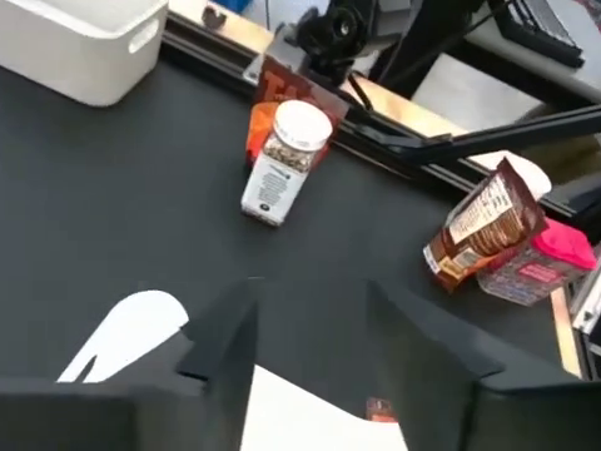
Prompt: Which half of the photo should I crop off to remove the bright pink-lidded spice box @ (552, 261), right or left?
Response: Right

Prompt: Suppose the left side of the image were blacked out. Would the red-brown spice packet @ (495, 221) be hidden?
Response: No

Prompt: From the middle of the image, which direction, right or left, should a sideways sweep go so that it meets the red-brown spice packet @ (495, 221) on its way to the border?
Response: Right

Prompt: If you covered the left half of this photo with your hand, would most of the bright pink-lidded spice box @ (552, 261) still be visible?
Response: Yes

